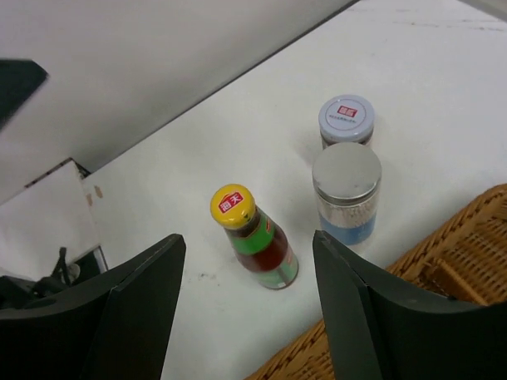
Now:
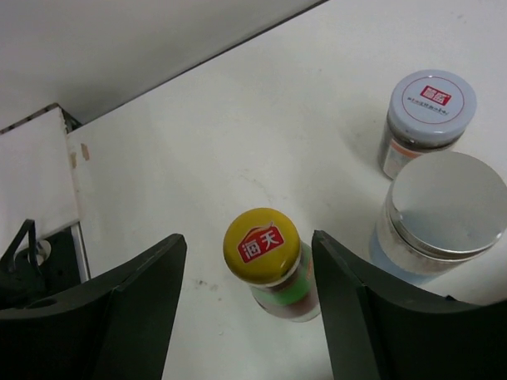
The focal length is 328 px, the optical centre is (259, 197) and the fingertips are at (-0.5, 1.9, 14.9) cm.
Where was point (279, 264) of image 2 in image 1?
[241, 212]
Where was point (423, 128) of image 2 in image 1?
[342, 133]
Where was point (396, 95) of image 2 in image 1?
[321, 115]
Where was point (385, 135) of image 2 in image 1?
[322, 144]
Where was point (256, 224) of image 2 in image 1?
[227, 192]
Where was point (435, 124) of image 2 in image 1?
[349, 130]
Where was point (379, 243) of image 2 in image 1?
[321, 213]
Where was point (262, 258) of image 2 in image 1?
[232, 209]
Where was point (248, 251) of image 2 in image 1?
[224, 207]
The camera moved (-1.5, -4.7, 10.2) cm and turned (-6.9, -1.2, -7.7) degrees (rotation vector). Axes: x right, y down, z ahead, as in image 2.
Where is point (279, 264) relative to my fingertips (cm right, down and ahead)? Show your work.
In image 1: (241, 212)
Lens distortion: small
Without the rotation = (241, 212) rotated by (6.9, 1.2, 7.7) degrees = (249, 170)
Shift in y = 170 - 264 = -94 px
Pixels from centre = 170 - 197 = -27 px
Depth = (focal length * move down - pixels from centre * move ahead) / shift = (328 * (-4.7) - (-27) * 10.2) / (-94) = (-1541.6 - (-275.4)) / (-94) = -1266.2 / (-94) = 13.5 cm
Right of the camera = (x - centre x) * depth / focal length = (279 - 259) * 13.5 / 328 = 0.8 cm
Down from the camera = (y - centre y) * depth / focal length = (264 - 197) * 13.5 / 328 = 2.8 cm
Offset = (right, down, depth) - fingertips = (0.8, 2.8, 13.5) - (-0.5, 1.9, 14.9) = (1.3, 0.9, -1.4) cm
Between the fingers? yes
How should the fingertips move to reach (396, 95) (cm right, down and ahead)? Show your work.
In image 1: (321, 115)
Lens distortion: small
Without the rotation = (321, 115) rotated by (6.9, 1.2, 7.7) degrees = (344, 81)
Shift in x = 344 - 396 = -52 px
Pixels from centre = 344 - 259 = 85 px
Depth = (focal length * move right - pixels from centre * move ahead) / shift = (328 * (-1.5) - 85 * 10.2) / (-52) = (-492 - 867) / (-52) = -1359 / (-52) = 26.1 cm
Right of the camera = (x - centre x) * depth / focal length = (396 - 259) * 26.1 / 328 = 10.9 cm
Down from the camera = (y - centre y) * depth / focal length = (95 - 197) * 26.1 / 328 = -8.1 cm
Offset = (right, down, depth) - fingertips = (10.9, -8.1, 26.1) - (-0.5, 1.9, 14.9) = (11.4, -10.0, 11.2) cm
Between the fingers? no
